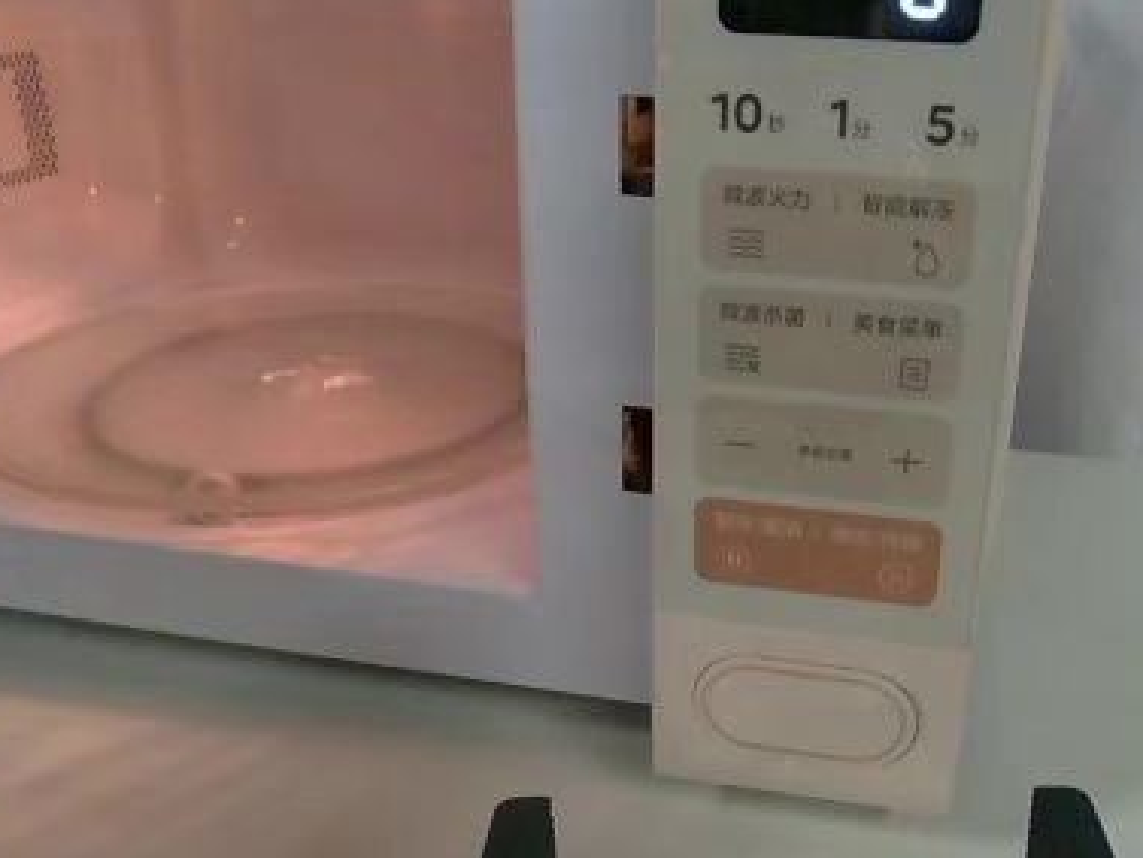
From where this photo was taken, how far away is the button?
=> ~30.4 cm.
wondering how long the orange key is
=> ~5.9 cm.
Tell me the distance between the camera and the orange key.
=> ~28.5 cm.
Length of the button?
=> ~5.6 cm.
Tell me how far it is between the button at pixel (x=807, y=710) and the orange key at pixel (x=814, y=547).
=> ~4.8 cm.
